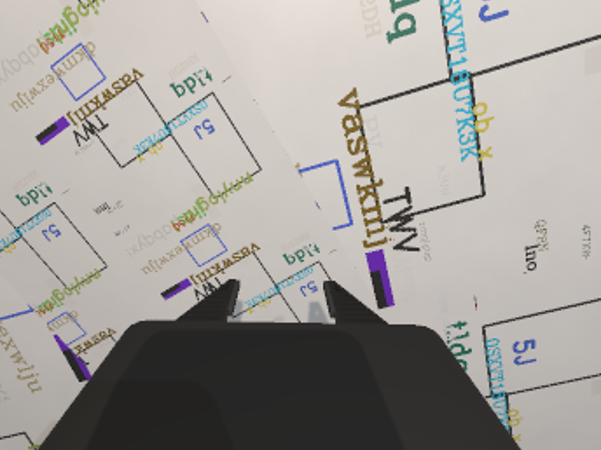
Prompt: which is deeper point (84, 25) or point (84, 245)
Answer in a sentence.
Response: Comparing point (84, 25) with point (84, 245), the object at greater depth is point (84, 245).

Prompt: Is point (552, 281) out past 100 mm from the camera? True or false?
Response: True

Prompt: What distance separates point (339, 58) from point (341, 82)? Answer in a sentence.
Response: The segment joining point (339, 58) and point (341, 82) has a length of 13 mm.

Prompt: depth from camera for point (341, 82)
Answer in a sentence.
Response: By my estimate, point (341, 82) is 187 mm from the camera.

